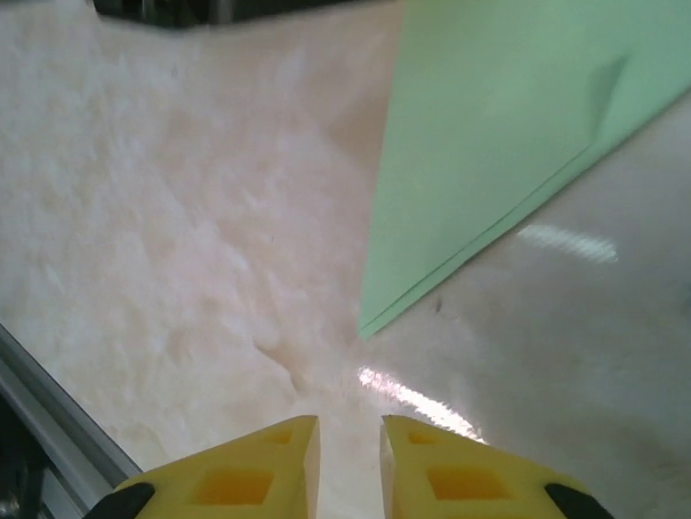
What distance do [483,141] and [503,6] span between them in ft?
0.109

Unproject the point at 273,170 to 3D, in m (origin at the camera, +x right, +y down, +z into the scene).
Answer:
(-0.025, -0.031, 0.157)

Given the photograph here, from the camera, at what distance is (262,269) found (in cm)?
15.9

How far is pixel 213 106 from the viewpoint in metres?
0.176

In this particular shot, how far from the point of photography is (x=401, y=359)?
0.416 feet

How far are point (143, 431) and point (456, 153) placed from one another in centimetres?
18.1

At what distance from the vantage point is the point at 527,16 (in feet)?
0.355

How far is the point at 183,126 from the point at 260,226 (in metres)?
0.063

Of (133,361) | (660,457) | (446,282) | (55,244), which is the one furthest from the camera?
(55,244)

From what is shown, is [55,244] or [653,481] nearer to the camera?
[653,481]

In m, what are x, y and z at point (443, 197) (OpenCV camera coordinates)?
(0.026, -0.017, 0.120)

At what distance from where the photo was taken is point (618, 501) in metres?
0.096

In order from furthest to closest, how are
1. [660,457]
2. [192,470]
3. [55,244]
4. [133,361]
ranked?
[55,244] → [133,361] → [660,457] → [192,470]

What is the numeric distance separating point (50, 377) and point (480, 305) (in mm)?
257

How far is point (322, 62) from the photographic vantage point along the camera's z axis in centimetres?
14.5

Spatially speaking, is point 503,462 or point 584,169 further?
point 584,169

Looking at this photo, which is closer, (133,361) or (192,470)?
(192,470)

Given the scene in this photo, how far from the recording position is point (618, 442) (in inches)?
3.77

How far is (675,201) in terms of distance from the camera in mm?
91

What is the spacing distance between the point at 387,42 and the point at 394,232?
0.182 ft

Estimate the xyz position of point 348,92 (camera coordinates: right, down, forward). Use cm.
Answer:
(0.1, -5.1, 13.9)

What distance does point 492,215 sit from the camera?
112mm

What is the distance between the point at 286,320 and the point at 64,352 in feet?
0.551
